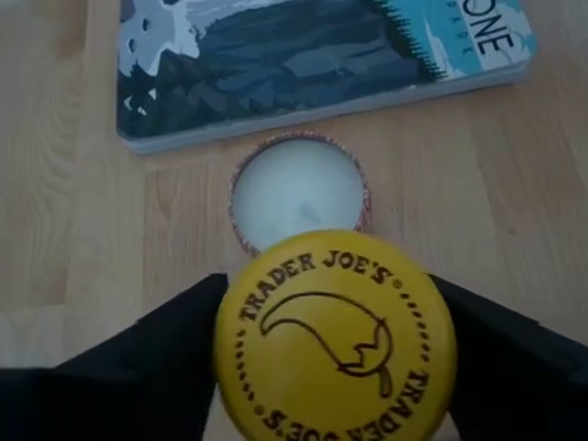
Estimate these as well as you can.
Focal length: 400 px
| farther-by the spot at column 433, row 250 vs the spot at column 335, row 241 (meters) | 0.10 |
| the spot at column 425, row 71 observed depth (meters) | 0.20 |
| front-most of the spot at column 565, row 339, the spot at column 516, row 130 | spot at column 565, row 339 |
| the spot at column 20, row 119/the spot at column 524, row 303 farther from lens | spot at column 20, row 119 |
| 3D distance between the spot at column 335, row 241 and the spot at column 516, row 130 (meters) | 0.16 |
